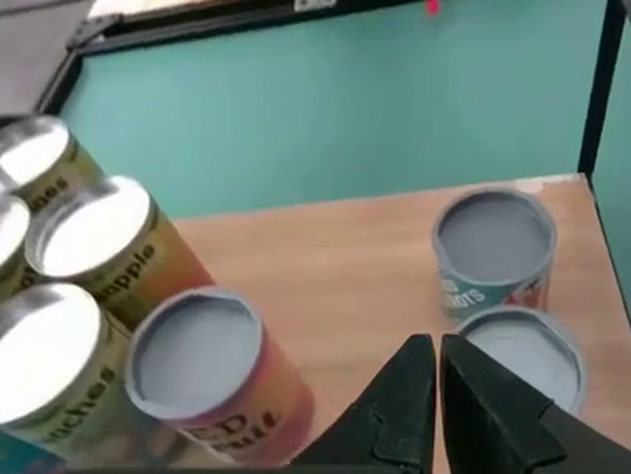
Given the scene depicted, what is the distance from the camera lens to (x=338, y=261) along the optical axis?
1.187ft

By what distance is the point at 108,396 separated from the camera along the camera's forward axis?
25.2 cm

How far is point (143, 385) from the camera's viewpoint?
9.67 inches

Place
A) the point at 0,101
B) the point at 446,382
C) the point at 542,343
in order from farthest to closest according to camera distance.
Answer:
the point at 0,101 > the point at 542,343 > the point at 446,382

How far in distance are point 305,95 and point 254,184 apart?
124 millimetres

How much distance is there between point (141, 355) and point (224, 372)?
42 mm

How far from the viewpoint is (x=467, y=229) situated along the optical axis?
28.5 centimetres

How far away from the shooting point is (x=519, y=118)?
0.46 meters

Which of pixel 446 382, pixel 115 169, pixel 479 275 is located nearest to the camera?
pixel 446 382

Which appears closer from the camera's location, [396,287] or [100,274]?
[100,274]

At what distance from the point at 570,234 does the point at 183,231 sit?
0.28 m

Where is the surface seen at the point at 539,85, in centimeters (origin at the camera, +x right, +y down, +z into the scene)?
(20.5, -13.9, 47.5)

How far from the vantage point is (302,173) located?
0.48m

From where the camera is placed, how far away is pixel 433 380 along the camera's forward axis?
0.08 m

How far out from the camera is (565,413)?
66 mm

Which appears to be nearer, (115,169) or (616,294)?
(616,294)

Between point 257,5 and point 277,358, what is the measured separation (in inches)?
21.87

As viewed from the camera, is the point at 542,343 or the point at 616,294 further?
the point at 616,294

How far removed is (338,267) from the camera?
0.36 meters

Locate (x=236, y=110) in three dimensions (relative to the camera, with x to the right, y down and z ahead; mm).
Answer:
(-79, -129, 570)

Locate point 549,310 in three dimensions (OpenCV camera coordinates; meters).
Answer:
(0.135, 0.042, 0.294)

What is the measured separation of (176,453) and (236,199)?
0.24 m

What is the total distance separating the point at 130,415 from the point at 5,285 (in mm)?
97
